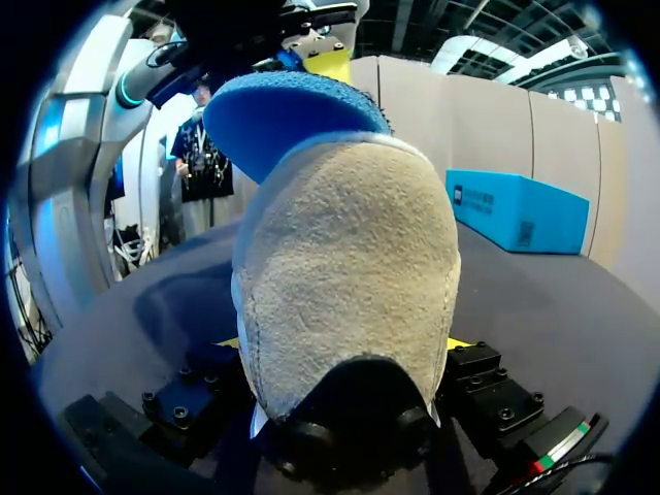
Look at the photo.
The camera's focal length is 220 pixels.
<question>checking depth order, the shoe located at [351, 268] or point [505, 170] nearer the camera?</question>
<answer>shoe located at [351, 268]</answer>
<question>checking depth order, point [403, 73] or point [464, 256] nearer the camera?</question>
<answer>point [464, 256]</answer>
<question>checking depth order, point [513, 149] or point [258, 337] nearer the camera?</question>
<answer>point [258, 337]</answer>
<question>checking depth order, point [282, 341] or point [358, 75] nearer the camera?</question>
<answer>point [282, 341]</answer>
